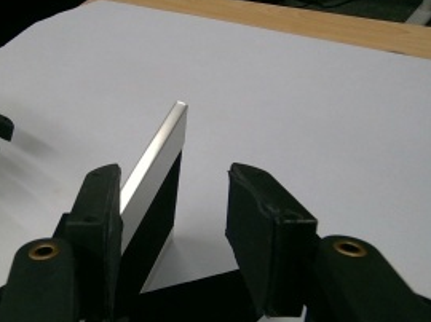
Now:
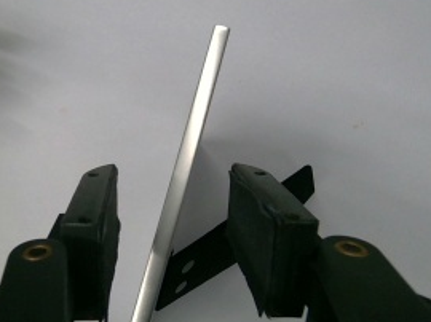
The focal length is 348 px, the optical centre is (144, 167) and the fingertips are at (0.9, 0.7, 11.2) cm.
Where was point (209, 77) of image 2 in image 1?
[167, 128]
